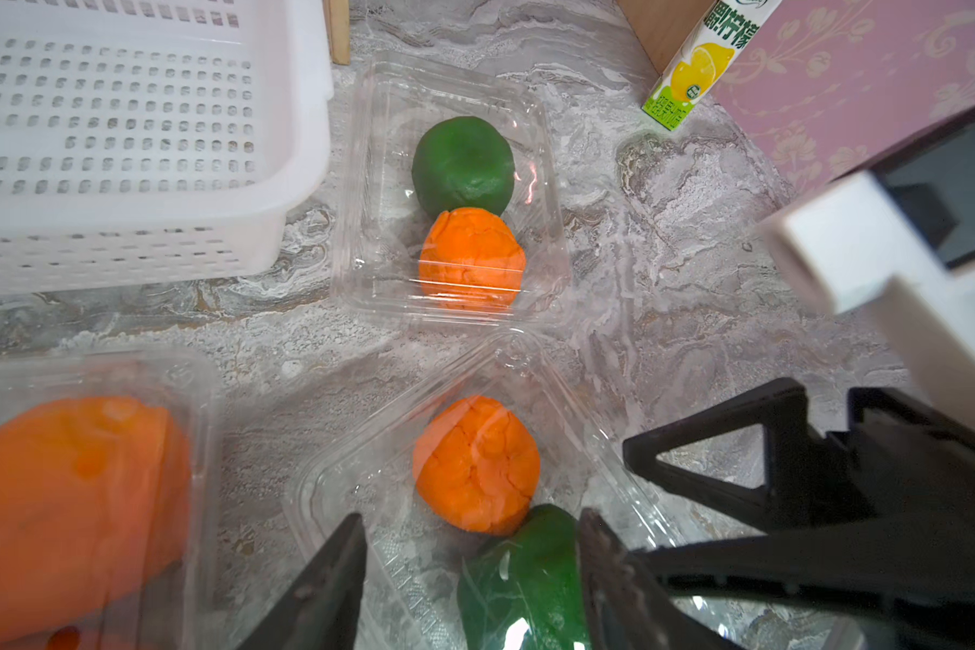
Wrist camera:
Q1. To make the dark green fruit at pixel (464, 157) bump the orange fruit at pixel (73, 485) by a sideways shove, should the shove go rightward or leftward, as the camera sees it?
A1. Leftward

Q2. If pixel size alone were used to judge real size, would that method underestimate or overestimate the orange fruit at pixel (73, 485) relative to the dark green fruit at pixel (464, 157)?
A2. Overestimate

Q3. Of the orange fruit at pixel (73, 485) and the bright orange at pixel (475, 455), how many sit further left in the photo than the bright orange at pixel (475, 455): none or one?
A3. One

